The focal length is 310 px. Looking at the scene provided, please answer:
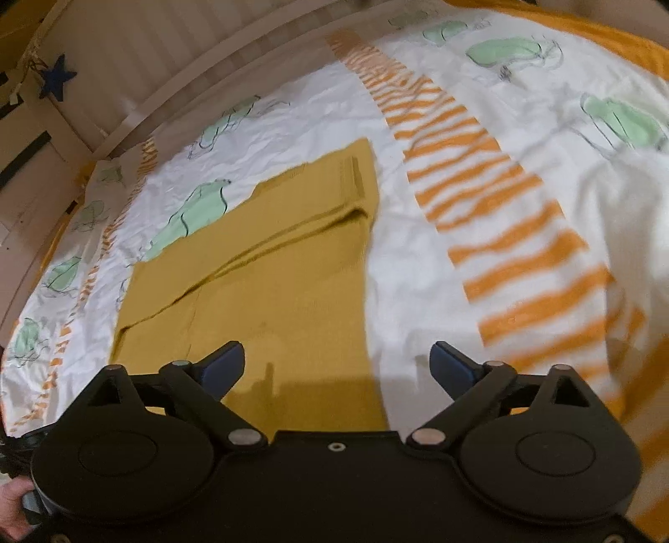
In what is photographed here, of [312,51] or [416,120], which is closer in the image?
[416,120]

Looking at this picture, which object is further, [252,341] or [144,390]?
[252,341]

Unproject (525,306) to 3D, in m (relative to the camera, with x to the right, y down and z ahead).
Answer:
(0.110, 0.019, 0.161)

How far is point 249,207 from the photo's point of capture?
0.377m

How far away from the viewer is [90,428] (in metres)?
0.047

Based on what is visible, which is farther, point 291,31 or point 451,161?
point 291,31

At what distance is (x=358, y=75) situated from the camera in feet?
1.672

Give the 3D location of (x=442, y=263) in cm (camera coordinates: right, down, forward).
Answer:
(7.2, -0.8, 20.9)

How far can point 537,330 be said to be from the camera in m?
0.149

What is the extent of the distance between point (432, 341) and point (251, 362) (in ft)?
0.439

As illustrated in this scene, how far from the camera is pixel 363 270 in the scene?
9.15 inches

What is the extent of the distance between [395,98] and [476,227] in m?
0.296

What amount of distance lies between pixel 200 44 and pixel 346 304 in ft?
4.092

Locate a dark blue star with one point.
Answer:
(55, 78)

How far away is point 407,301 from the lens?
20.4 cm

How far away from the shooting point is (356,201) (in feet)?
0.902

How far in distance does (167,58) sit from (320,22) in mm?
627

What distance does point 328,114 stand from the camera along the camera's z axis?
0.468 meters
